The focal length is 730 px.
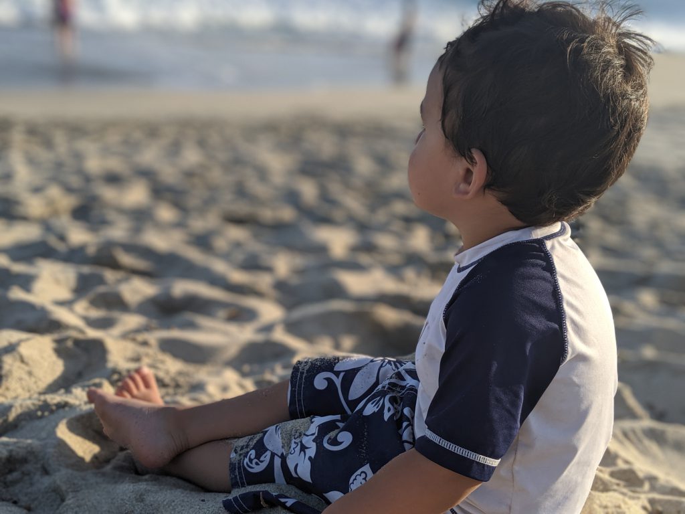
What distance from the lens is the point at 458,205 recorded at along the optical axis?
4.46ft

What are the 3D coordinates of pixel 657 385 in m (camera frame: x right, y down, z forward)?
(1.08, 0.44, 2.50)

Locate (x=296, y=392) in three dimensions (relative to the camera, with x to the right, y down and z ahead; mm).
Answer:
(-111, 323, 1738)

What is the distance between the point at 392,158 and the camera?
600cm

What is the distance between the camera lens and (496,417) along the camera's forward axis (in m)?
1.17

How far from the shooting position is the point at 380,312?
2857mm

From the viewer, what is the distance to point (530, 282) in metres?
1.24

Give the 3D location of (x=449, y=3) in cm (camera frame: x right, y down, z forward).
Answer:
(363, -856, 2464)

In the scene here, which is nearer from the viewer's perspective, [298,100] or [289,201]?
[289,201]

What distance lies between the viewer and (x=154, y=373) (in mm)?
2299

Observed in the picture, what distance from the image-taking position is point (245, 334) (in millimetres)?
2664

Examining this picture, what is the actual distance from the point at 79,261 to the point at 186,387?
1238mm

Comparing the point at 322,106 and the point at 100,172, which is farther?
the point at 322,106

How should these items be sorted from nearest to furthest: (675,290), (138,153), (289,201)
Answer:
(675,290) < (289,201) < (138,153)

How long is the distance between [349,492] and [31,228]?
2814 mm

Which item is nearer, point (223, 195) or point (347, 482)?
point (347, 482)

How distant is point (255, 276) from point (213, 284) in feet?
0.73

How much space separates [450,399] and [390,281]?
6.98 ft

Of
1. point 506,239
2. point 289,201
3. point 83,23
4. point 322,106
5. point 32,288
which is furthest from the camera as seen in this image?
point 83,23

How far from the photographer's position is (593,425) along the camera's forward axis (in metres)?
1.34

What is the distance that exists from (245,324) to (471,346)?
1.71m

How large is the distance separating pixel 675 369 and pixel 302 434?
1.57 meters

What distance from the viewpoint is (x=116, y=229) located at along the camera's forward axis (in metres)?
3.71
